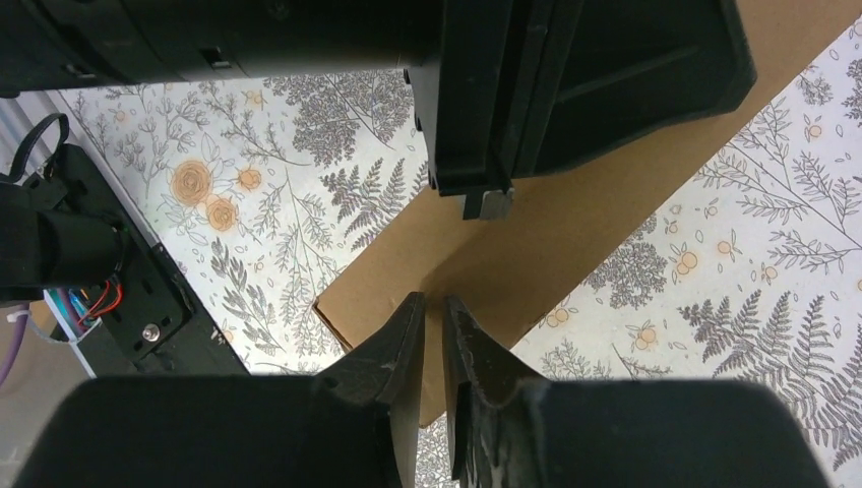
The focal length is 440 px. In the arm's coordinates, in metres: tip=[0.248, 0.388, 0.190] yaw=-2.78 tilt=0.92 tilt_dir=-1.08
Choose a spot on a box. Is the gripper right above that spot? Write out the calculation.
Box: at (510, 263)
Going straight down, the gripper lands at: (434, 302)
Error right in the picture ≈ 0.026 m
Error up in the picture ≈ 0.014 m
Picture right, in the arm's axes = (cos(yaw), sin(yaw)) = (cos(-2.78), sin(-2.78)) = (-0.935, -0.354)
Picture up, in the arm's axes = (-sin(yaw), cos(yaw)) = (0.354, -0.935)
Move = error right · picture right + error up · picture up = 0.026 · (-0.935, -0.354) + 0.014 · (0.354, -0.935) = (-0.019, -0.022) m
New position = tip + move = (0.248, 0.388) + (-0.019, -0.022) = (0.229, 0.366) m
Distance to move = √((-0.019)² + (-0.022)²) = 0.029 m
Lined up (within 0.02 m)? 0.029 ≥ 0.02, so no
